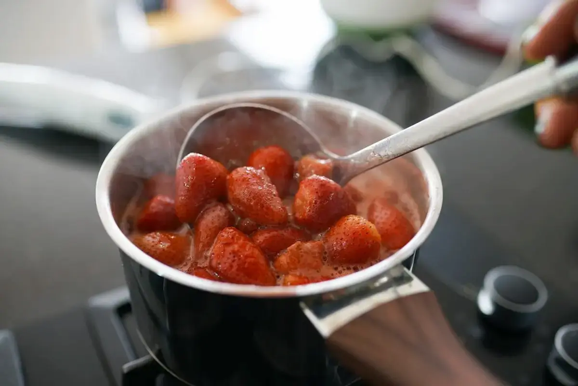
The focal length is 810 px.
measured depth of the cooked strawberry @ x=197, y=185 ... 410 mm
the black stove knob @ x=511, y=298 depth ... 452 mm
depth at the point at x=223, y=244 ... 383 mm
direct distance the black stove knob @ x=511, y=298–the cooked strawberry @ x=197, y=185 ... 185 mm
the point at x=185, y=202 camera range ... 411 mm
